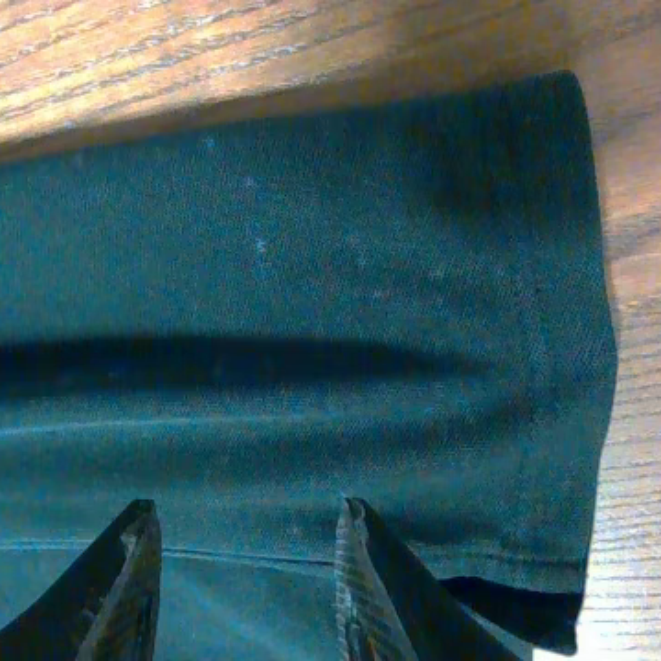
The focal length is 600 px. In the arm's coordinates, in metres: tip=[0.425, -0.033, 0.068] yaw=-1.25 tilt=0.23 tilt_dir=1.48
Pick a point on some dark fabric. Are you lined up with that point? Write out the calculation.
Dark fabric: pixel (237, 322)
Where the gripper would land: (308, 366)
Gap right in the image ≈ -0.020 m
Gap up in the image ≈ 0.012 m
Image right, in the arm's axes = (cos(yaw), sin(yaw)) = (cos(-1.25), sin(-1.25)) = (0.315, -0.949)
Image up, in the arm's axes = (-sin(yaw), cos(yaw)) = (0.949, 0.315)
Move = gap right × image right + gap up × image up = -0.020 × (0.315, -0.949) + 0.012 × (0.949, 0.315) = (0.005, 0.023) m
Goal = tip + move = (0.425, -0.033) + (0.005, 0.023) = (0.430, -0.010) m
Length of the move = √(0.005² + 0.023²) = 0.024 m
Lined up (within 0.02 m)? 0.024 ≥ 0.02, so no
